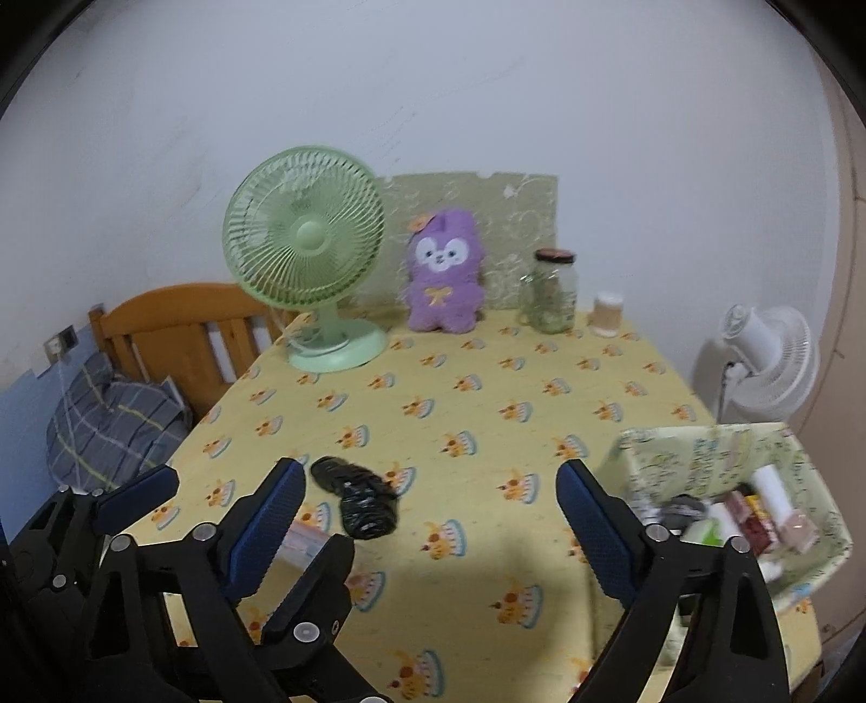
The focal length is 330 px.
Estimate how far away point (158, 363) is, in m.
0.79
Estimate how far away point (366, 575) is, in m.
0.22
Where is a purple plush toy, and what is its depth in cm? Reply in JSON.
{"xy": [446, 252], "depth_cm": 54.1}
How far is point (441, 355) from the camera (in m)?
0.51
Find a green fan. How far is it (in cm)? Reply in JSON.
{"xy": [304, 220], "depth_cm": 33.9}
